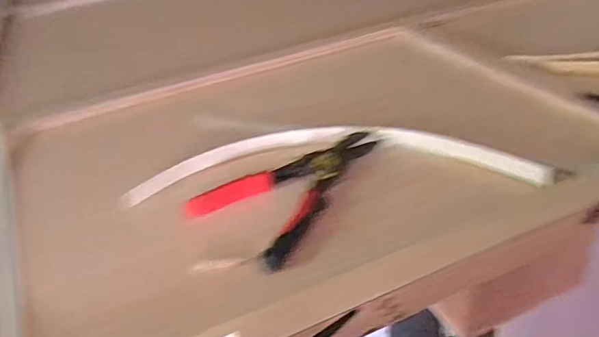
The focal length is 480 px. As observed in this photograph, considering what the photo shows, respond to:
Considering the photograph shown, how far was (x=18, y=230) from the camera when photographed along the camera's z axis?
55.7 cm

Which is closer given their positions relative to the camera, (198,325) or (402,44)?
(198,325)

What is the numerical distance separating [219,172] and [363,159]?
0.170 meters

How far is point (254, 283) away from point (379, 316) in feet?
0.404

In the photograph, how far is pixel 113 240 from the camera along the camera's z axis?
0.502 m

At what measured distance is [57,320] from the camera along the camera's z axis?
1.374 ft

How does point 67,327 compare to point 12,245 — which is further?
point 12,245

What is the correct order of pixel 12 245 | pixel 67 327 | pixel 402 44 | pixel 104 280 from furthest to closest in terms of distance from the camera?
pixel 402 44, pixel 12 245, pixel 104 280, pixel 67 327

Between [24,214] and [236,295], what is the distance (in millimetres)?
306

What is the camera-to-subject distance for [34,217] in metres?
0.570

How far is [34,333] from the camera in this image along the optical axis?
40.7 centimetres

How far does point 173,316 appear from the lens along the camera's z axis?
1.431ft

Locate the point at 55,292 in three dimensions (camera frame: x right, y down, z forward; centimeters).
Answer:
(-22.2, 11.3, 44.2)

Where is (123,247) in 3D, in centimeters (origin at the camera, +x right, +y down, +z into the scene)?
(-17.9, 8.0, 49.4)

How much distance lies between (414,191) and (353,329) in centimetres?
16.5

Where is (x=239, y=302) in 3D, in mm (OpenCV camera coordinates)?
(-55, 123, 445)

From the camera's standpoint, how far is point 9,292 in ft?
1.517

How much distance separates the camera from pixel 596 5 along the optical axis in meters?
0.878

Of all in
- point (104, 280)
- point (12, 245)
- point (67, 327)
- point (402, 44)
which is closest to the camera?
point (67, 327)

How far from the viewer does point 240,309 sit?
0.440 meters

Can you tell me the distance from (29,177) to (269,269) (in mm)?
382

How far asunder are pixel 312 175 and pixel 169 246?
0.172 m
